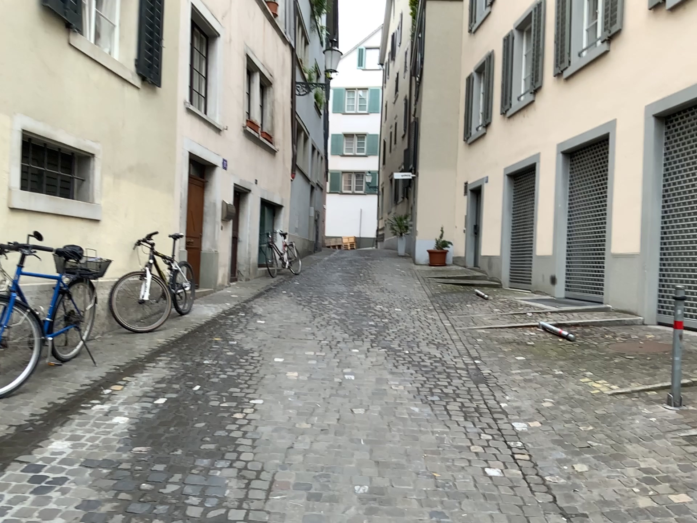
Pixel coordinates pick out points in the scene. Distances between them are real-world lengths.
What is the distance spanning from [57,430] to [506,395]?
124 inches

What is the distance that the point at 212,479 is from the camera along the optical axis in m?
2.93

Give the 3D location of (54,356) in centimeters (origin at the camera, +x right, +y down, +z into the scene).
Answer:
(-244, 80, 491)

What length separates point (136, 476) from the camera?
292 centimetres

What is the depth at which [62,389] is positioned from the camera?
4180 mm

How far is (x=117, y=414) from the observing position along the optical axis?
3777 mm

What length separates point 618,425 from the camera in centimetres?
379

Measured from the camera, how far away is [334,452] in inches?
131

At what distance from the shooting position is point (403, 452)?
3369 mm

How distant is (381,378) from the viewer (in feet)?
16.0

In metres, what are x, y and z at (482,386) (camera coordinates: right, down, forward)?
(1.13, 1.01, 4.70)

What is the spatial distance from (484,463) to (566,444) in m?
0.62

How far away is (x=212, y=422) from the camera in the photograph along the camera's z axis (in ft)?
12.2

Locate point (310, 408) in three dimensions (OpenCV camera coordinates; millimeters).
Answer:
(-227, 1025, 4051)
